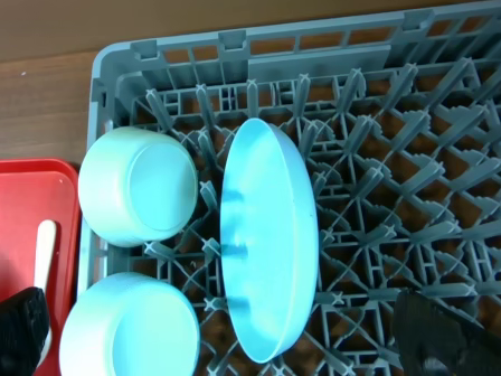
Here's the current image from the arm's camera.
> Would the cup mostly fit inside a crop of the image's left half?
Yes.
> If the hand sits mid-frame, which side of it, right or left, has more room to spare because of the cup?
Right.
